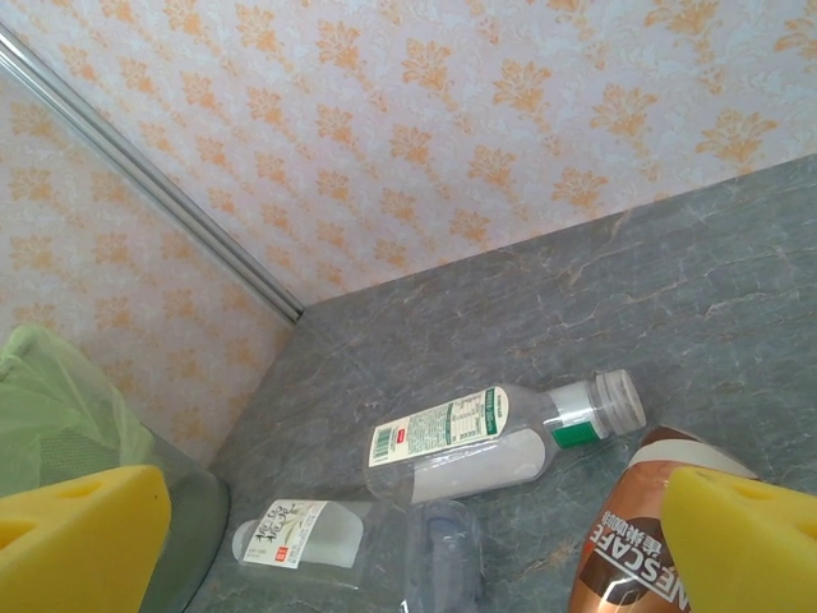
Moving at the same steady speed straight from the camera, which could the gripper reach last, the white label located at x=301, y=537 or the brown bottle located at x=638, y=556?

the white label

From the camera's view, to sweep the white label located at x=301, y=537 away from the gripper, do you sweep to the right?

no

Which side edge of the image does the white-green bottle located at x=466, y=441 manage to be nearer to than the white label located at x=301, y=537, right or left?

right

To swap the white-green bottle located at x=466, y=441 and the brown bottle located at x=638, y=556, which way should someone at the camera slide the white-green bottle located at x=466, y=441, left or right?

right

